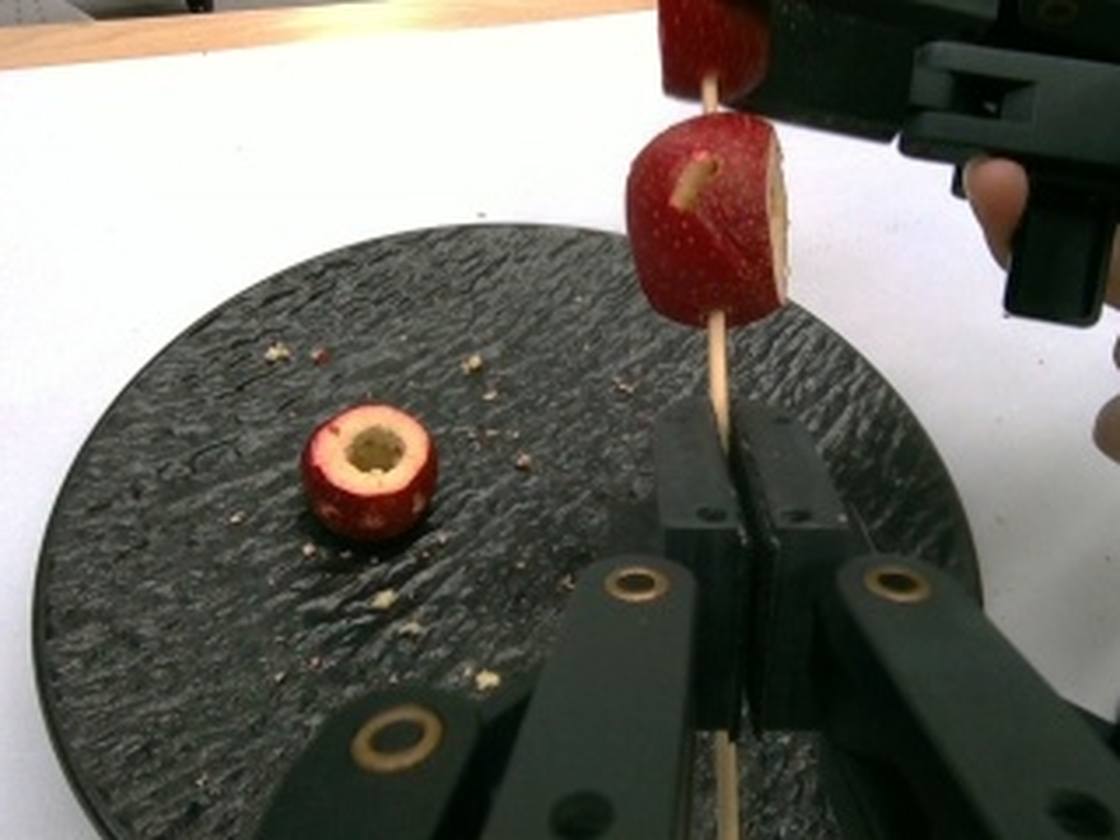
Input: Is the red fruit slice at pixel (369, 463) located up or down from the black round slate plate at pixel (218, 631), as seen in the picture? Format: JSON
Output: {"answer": "up"}
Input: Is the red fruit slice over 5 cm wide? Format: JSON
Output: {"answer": false}
